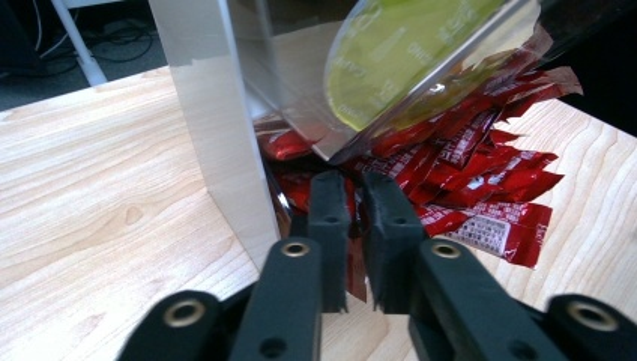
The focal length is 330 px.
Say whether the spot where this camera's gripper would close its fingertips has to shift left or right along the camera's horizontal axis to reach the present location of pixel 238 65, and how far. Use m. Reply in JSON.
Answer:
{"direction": "left", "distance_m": 0.033}

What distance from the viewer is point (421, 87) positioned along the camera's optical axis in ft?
0.23

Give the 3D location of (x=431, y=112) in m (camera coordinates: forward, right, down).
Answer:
(0.100, 0.035, -0.021)

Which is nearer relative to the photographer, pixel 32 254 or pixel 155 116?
pixel 32 254

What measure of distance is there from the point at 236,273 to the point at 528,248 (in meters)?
0.16

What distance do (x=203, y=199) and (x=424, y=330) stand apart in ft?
0.67

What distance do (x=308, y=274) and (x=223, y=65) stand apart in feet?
0.24

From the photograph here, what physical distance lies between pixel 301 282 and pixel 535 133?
34.8 cm

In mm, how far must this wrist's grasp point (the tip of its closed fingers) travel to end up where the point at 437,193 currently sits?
43

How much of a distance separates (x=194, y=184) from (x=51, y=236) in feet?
0.31

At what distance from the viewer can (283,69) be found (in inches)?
3.57

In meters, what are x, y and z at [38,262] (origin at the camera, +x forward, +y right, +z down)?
(0.201, -0.174, 0.051)

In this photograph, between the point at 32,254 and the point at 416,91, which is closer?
the point at 416,91

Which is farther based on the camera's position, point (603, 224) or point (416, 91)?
point (603, 224)

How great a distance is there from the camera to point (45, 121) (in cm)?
28.5

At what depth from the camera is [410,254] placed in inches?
3.07

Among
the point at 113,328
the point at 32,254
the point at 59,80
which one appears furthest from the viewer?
the point at 59,80

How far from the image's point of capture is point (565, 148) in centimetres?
30.9

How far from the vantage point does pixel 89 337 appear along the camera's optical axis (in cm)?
17.5

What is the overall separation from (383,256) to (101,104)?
0.33 meters

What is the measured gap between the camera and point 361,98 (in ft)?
0.25

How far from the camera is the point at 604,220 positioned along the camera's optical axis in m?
0.25

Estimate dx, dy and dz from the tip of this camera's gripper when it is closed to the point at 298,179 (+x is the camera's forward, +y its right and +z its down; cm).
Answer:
(0.8, -1.7, -0.8)

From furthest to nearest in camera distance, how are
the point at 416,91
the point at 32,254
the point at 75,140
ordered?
the point at 75,140
the point at 32,254
the point at 416,91

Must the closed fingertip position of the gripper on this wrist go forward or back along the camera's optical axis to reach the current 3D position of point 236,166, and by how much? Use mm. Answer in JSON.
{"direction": "forward", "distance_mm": 27}

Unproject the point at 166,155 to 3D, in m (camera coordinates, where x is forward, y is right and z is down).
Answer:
(0.269, -0.126, -0.021)

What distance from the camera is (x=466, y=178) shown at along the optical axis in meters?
0.12
